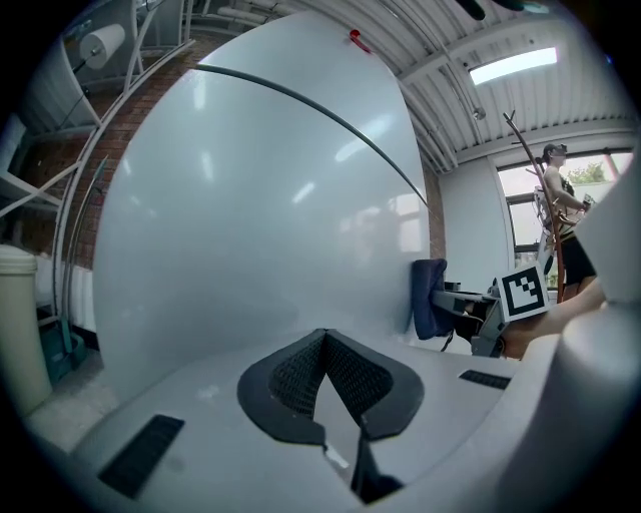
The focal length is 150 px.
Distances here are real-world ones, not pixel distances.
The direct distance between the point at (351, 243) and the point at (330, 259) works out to 0.03 meters.
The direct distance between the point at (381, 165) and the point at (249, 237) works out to 0.23 meters.
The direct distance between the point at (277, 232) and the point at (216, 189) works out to 0.06 meters.
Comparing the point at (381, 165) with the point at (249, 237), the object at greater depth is the point at (381, 165).
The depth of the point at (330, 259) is 0.15 meters.
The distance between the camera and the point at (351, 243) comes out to 0.17 meters.
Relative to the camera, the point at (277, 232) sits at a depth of 0.12 meters.
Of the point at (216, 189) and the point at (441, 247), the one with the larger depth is the point at (441, 247).
